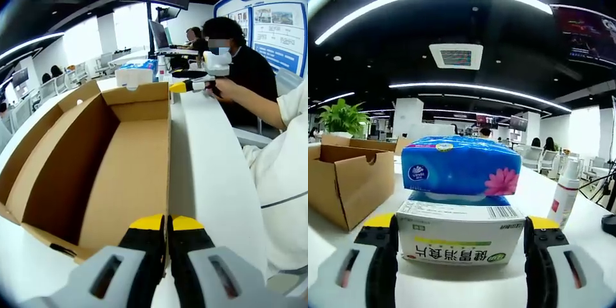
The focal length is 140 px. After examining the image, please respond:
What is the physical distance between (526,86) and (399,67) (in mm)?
3569

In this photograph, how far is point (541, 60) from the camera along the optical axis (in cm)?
195.7

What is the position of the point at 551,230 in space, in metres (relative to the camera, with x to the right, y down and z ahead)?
(0.066, 0.055, 0.070)

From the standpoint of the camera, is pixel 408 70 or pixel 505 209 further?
pixel 408 70

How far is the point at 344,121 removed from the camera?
1.812 ft

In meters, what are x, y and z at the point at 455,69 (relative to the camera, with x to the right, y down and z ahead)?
(-0.149, -2.118, 2.908)

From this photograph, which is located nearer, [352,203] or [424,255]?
[424,255]

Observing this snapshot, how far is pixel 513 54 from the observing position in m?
2.01

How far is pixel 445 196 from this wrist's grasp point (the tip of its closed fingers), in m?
0.04

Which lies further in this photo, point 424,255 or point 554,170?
point 554,170

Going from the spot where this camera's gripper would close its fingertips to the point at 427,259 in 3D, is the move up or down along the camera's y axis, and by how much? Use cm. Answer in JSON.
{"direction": "down", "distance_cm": 4.8}

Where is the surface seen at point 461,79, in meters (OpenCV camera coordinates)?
(0.008, -2.126, 3.460)

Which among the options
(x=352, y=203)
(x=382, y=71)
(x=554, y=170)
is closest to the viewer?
(x=352, y=203)

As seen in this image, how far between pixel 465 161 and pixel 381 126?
5.63m

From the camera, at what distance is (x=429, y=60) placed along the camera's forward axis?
243.8 cm

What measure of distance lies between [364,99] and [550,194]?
18.740ft

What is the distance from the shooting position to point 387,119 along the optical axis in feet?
15.18

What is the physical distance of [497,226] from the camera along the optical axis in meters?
0.10

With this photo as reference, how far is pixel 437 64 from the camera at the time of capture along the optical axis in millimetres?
2475

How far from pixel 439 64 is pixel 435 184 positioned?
10.233 ft

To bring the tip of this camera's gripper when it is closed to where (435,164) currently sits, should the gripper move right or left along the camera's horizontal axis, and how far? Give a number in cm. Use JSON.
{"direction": "left", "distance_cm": 3.4}

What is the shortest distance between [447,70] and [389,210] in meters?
3.54

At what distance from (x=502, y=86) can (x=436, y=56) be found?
2313 mm

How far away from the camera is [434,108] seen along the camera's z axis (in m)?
4.92

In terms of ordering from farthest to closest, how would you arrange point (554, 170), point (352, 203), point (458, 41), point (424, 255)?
point (554, 170) → point (458, 41) → point (352, 203) → point (424, 255)

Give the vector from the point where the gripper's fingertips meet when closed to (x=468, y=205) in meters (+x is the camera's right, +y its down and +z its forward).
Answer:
(0.001, -0.001, 0.015)

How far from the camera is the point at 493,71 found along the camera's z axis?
2823mm
